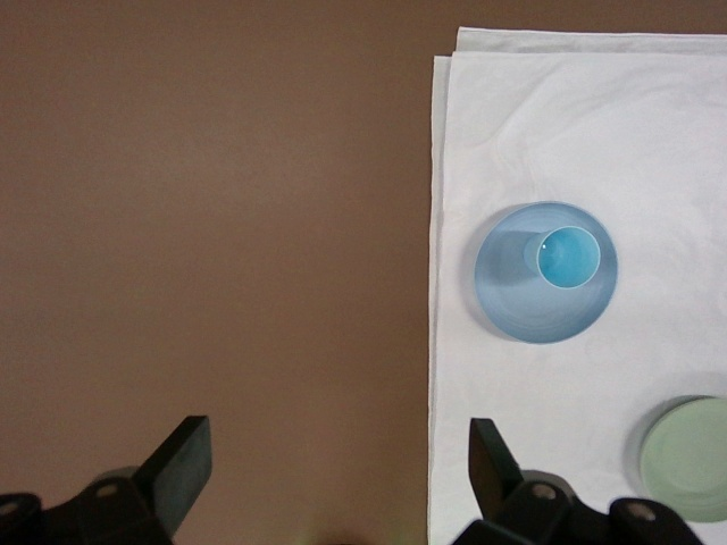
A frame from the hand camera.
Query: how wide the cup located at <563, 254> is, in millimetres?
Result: 89 mm
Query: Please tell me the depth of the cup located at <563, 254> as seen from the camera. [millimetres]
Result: 599 mm
